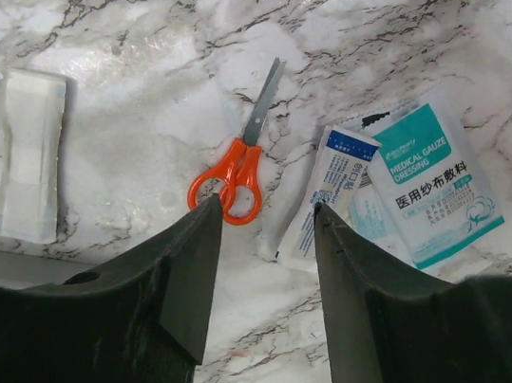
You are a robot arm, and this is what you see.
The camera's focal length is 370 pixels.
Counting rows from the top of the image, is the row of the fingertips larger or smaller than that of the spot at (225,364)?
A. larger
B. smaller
B.
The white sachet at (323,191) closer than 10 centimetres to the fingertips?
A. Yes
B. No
A.
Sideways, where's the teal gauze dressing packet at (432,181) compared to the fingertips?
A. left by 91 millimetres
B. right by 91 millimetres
B.
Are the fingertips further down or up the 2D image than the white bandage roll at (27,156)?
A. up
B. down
B.
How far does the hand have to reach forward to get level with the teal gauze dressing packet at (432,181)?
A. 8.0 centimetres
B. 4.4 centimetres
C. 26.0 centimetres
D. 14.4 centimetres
B.
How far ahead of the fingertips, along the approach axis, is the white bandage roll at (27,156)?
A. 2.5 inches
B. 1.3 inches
B.
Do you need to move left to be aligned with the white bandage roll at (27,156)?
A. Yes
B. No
A.
